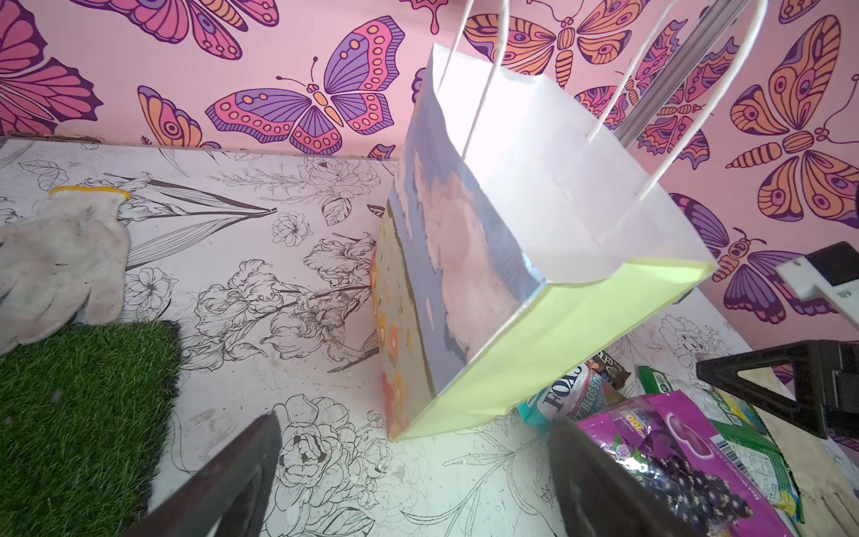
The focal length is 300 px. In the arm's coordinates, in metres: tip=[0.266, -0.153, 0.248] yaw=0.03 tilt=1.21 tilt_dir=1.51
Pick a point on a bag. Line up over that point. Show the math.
Bag: pixel (558, 352)
Going straight down, the gripper lands at: (348, 507)
Offset right in the image ≈ 0.098 m
Offset up in the image ≈ 0.056 m
Image right, in the arm's axes = (cos(yaw), sin(yaw)) = (cos(0.03), sin(0.03)) = (1.000, 0.030)
Image up, in the arm's axes = (-sin(yaw), cos(yaw)) = (-0.030, 1.000)
Move = offset right × image right + offset up × image up = 0.098 × (1.000, 0.030) + 0.056 × (-0.030, 1.000) = (0.096, 0.059) m
New position = tip + move = (0.266, -0.153) + (0.096, 0.059) = (0.362, -0.094) m
Distance to move = √(0.096² + 0.059²) = 0.113 m
Lined up before moving (within 0.02 m)? 0.113 ≥ 0.02, so no
